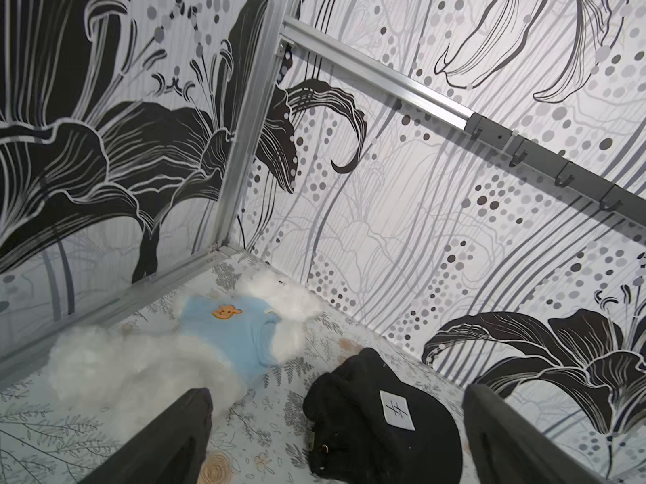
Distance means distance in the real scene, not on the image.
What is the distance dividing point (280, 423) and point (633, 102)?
642 millimetres

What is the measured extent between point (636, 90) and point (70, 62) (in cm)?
68.7

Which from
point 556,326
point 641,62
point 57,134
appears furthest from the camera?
point 556,326

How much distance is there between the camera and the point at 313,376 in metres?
0.428

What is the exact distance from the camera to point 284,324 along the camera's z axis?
0.327m

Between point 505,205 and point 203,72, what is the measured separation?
0.534 meters

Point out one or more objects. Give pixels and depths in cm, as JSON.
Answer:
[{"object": "black cap", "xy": [380, 418], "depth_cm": 32.6}]

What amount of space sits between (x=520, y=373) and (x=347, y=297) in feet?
1.244

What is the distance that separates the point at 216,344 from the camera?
1.039ft

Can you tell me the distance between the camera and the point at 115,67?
301mm

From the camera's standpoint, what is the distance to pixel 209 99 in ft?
1.460

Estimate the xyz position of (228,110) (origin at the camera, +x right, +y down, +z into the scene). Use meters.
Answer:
(-0.169, -0.221, 0.496)

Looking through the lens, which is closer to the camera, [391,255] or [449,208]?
[449,208]

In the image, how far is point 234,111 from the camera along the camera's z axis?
0.514 metres

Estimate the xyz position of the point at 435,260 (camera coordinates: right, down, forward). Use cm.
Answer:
(22.6, 3.5, 53.9)

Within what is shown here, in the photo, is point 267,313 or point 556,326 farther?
point 556,326

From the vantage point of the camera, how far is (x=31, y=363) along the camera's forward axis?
0.334 m

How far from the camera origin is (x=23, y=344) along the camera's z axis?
0.351 m
